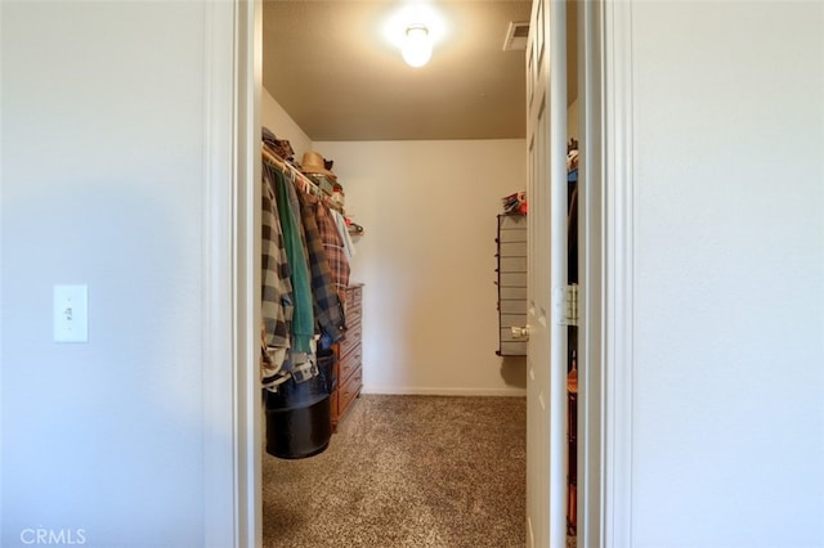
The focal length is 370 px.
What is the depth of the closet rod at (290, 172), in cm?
193.6
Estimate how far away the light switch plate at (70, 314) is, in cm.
70.4
